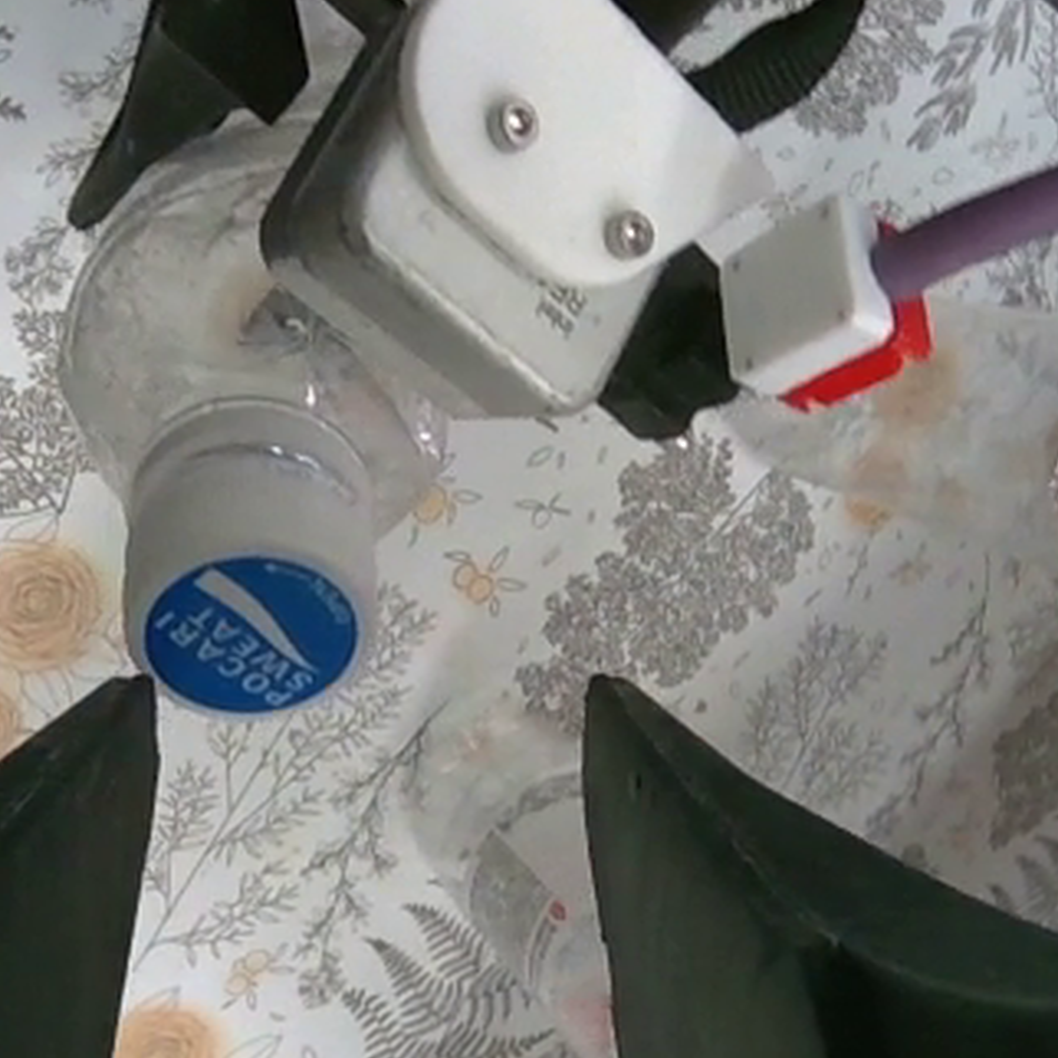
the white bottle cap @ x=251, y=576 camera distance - 0.14 m
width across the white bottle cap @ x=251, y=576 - 0.03 m
